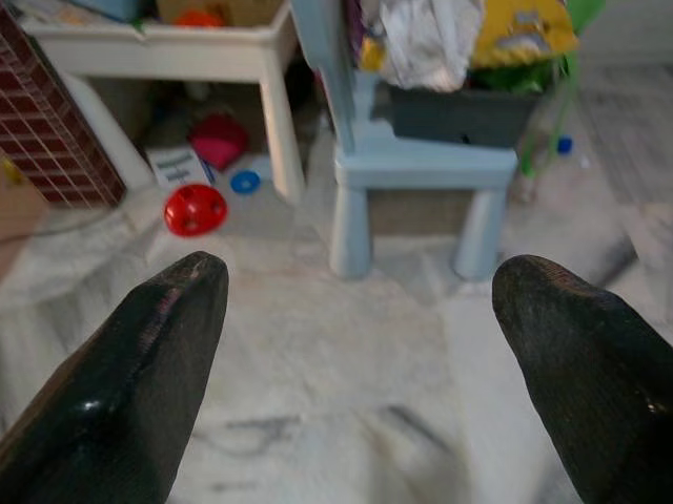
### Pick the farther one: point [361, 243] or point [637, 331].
Point [361, 243] is farther.

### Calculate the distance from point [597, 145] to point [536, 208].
About 29.7 cm apart.

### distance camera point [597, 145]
Depth: 110.2 cm.

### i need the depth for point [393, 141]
Approximately 72.7 cm.

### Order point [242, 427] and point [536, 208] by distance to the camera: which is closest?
Point [242, 427] is nearer.

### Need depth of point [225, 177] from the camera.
It's roughly 111.4 cm from the lens.

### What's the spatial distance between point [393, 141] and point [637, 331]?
approx 69.2 cm

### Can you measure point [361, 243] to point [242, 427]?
It comes to 39.7 cm.

